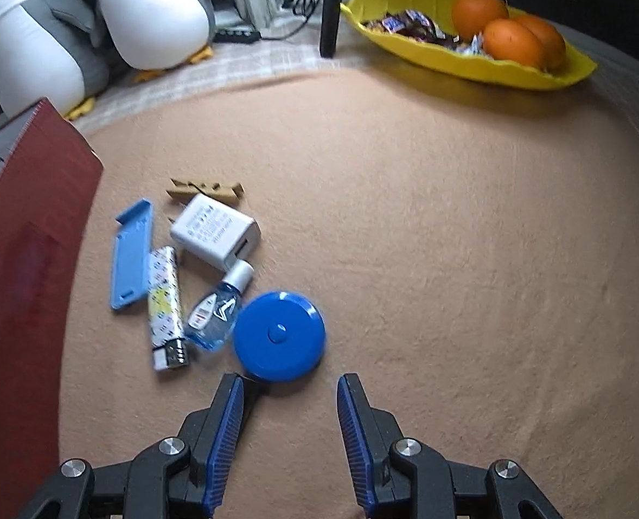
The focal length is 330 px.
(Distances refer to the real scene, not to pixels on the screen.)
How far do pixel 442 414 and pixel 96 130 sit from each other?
42.5 centimetres

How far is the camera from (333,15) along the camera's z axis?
28.0 cm

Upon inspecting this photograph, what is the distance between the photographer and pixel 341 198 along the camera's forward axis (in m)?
0.224

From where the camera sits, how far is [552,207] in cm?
21.4

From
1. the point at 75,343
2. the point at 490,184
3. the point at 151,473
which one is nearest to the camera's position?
the point at 151,473

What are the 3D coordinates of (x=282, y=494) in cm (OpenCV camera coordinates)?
(-1.7, 12.3, 14.5)

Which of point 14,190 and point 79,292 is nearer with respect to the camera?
point 14,190

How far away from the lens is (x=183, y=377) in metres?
0.177

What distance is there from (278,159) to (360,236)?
9.0 cm

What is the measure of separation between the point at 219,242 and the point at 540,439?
0.742ft

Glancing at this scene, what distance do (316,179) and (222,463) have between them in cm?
19.7

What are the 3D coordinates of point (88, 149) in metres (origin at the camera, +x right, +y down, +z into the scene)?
(-0.205, -0.108, 0.241)

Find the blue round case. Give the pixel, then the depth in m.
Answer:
[279,335], 0.172 m

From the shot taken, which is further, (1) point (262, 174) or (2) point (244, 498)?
(1) point (262, 174)

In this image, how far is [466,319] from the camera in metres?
0.182

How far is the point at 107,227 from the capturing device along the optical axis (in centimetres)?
23.3

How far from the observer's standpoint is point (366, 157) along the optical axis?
24.0cm

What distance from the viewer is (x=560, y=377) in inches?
6.30
